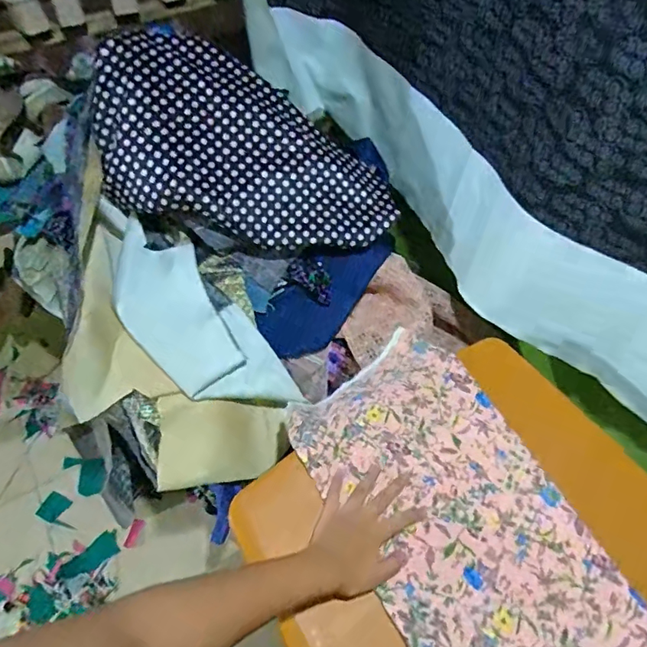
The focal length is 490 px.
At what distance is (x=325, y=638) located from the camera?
26.87 inches

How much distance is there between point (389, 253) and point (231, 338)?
32.0 cm

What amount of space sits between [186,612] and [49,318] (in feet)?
4.209

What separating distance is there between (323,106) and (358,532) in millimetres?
973

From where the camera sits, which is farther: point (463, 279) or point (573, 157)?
point (463, 279)

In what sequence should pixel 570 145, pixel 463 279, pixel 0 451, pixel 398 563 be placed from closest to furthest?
pixel 398 563, pixel 570 145, pixel 463 279, pixel 0 451

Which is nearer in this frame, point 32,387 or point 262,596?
point 262,596

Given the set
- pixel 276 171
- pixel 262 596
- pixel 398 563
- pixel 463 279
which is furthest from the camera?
pixel 463 279

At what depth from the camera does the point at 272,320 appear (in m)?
0.851

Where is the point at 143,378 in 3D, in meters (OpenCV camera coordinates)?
(-0.300, 0.091, 0.818)

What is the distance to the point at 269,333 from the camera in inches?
33.62

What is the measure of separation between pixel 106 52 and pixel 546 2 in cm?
63.5

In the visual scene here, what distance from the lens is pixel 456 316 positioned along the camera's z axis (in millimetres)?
1006

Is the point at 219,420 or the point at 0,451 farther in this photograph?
the point at 0,451

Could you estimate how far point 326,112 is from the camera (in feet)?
3.841

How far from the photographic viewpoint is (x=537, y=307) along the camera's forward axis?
80.8cm

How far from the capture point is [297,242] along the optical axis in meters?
0.824

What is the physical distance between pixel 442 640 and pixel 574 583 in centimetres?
16.2

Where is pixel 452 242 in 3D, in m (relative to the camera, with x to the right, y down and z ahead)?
(0.243, -0.152, 0.929)

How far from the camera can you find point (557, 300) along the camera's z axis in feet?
2.563

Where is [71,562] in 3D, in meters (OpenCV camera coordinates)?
(-0.617, 0.585, 1.204)

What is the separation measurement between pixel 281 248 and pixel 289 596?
1.761 ft

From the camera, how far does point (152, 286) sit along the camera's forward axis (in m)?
0.858
